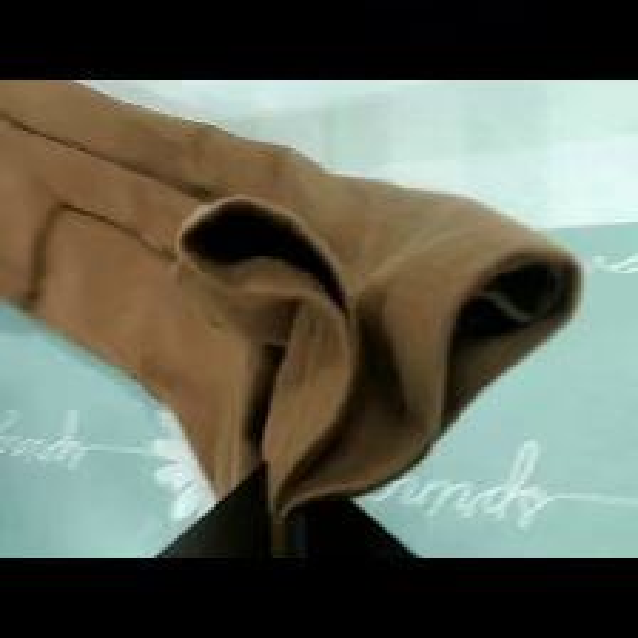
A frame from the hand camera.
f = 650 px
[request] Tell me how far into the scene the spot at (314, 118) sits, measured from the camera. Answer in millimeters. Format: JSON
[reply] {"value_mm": 372}
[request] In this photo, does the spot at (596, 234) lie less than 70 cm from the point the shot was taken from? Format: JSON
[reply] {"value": true}
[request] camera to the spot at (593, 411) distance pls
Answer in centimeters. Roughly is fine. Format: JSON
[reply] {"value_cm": 32}
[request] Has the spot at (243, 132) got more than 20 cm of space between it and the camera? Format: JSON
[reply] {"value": true}
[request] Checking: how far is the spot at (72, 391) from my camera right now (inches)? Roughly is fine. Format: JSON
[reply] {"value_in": 19}
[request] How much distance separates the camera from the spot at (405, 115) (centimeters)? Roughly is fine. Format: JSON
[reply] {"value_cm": 35}
